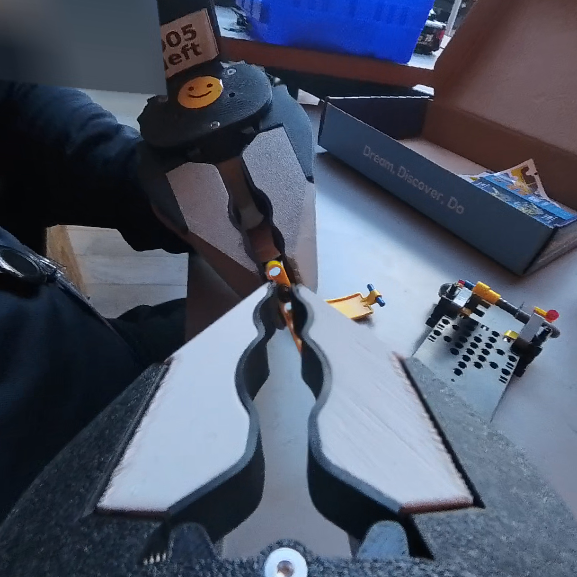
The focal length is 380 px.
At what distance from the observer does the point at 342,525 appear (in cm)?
7.0

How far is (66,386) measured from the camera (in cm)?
20.8

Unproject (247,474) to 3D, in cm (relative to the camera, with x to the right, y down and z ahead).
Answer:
(-0.8, 3.5, 6.7)

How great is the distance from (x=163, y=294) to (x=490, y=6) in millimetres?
1090

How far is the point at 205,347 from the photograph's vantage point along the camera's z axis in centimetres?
10.0

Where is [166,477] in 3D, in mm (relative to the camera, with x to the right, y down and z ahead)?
(-22, 34, 65)

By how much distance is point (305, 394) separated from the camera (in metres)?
0.237

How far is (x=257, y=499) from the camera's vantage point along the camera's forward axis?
73 millimetres

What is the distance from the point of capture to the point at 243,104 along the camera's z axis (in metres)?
0.211

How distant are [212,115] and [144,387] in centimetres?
16.8

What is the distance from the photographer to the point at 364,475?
66mm

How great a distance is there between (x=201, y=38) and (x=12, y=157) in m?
0.271

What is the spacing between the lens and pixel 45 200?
0.400 meters

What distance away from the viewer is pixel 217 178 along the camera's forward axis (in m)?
0.192

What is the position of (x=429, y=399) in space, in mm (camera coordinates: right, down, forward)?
(31, 25, 83)
